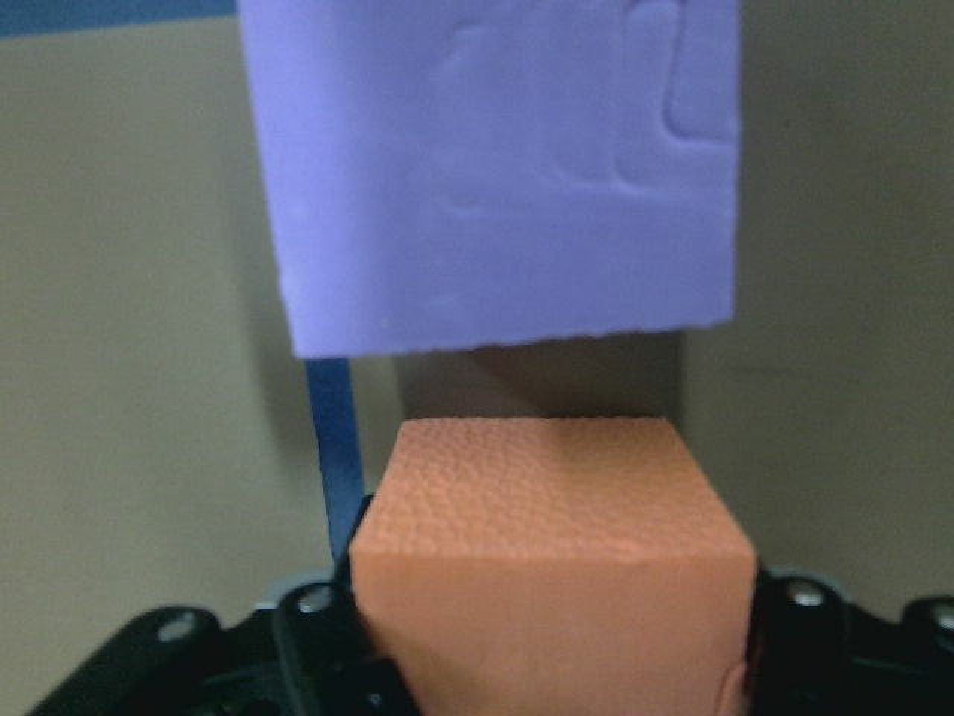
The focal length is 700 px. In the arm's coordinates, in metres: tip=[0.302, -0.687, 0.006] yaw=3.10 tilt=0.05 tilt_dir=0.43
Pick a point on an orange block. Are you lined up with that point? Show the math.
Orange block: at (555, 567)
Spot straight below the gripper: (539, 525)
Error right in the picture ~ 0.002 m
Error up in the picture ~ 0.020 m, ignoring height (the point only appears below the landing spot because of the viewpoint)
Picture right, in the arm's axes = (cos(yaw), sin(yaw)) = (cos(3.10), sin(3.10)) = (-0.999, 0.042)
Picture up, in the arm's axes = (-sin(yaw), cos(yaw)) = (-0.042, -0.999)
Move = error right * picture right + error up * picture up = 0.002 * (-0.999, 0.042) + 0.020 * (-0.042, -0.999) = (-0.003, -0.020) m
Target = tip + move = (0.302, -0.687) + (-0.003, -0.020) = (0.299, -0.707) m
Length of the move = sqrt((-0.003)**2 + (-0.020)**2) = 0.02022 m
Lined up (within 0.02 m)? 0.02022 >= 0.02, so no
